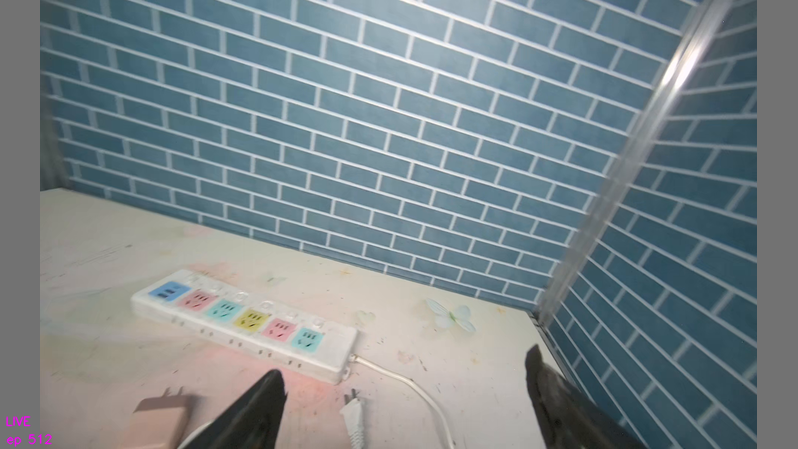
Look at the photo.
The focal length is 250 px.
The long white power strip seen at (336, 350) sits 11.6 inches from the gripper's fingertips.
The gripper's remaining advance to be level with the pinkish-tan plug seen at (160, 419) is 3.1 inches.
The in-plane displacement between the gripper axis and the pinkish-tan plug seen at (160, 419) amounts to 9.4 inches to the left and 6.8 inches down.
